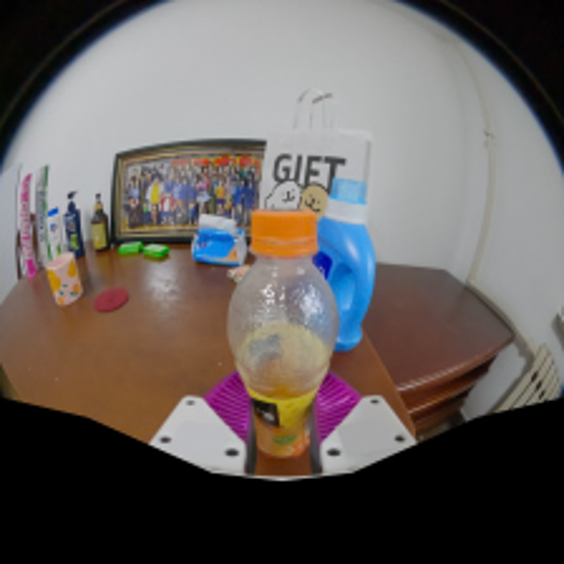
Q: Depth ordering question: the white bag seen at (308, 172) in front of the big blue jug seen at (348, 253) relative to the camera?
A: No
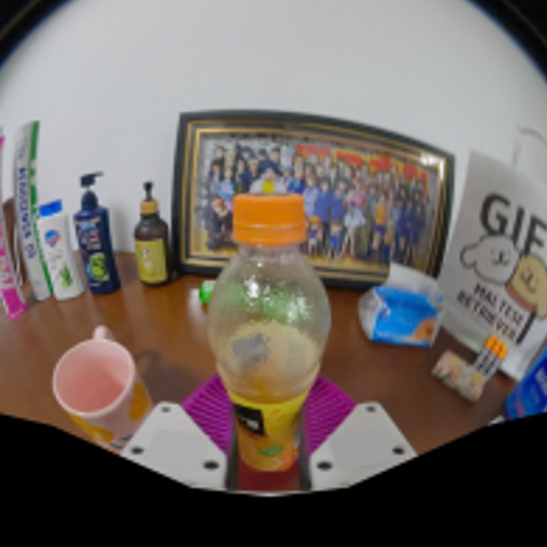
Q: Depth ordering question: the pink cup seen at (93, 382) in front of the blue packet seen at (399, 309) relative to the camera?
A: Yes
